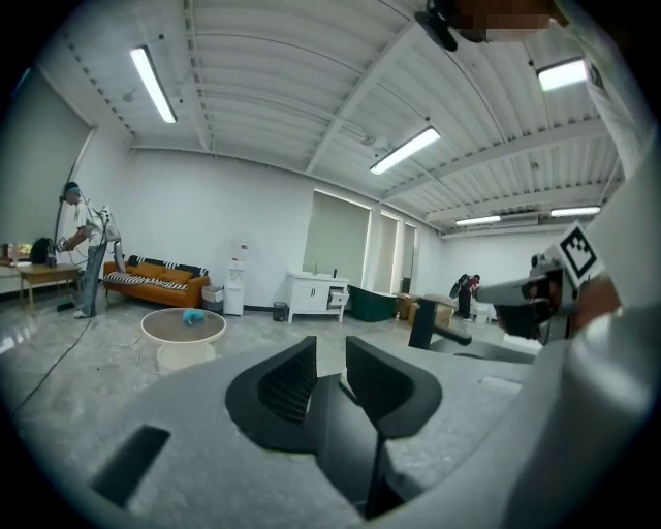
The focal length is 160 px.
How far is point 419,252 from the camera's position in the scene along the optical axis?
4.50 metres

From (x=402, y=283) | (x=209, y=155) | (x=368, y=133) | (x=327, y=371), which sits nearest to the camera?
(x=327, y=371)

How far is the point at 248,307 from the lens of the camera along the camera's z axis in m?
2.57

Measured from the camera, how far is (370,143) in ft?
5.34

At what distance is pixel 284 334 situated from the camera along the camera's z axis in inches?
78.00

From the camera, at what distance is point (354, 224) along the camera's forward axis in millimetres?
3612

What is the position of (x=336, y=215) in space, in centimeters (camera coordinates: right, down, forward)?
(9.4, -101.3, 337.6)

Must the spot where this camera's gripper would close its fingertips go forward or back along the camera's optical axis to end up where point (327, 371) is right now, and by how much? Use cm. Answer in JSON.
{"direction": "forward", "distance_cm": 122.7}

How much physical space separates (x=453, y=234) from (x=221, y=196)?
21.341ft

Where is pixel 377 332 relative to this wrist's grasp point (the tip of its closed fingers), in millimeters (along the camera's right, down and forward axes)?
(775, 1174, 2380)

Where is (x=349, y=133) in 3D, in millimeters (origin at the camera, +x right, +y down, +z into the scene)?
(257, -1857, 1897)

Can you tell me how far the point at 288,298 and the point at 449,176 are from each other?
3503 mm

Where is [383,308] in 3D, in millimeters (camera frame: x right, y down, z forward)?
(1081, 994, 3095)

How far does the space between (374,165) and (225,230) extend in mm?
2711

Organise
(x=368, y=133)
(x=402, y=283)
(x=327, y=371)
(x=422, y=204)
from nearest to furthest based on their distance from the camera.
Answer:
(x=327, y=371), (x=368, y=133), (x=422, y=204), (x=402, y=283)

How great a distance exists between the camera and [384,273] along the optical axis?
13.531ft

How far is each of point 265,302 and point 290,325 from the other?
0.76 m

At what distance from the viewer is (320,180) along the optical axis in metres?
3.14

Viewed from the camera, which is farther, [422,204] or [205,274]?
[422,204]

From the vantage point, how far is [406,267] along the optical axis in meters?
4.47

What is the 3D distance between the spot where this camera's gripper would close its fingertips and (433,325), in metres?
0.36

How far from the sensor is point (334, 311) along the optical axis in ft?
9.02

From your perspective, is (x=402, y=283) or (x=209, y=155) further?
(x=402, y=283)

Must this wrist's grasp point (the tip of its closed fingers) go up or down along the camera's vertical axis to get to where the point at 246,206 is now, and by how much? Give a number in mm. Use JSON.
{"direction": "up", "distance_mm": 1050}

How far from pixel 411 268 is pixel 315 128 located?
14.525 ft

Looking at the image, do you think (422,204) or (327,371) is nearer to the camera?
(327,371)

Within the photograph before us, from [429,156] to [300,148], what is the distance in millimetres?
2158
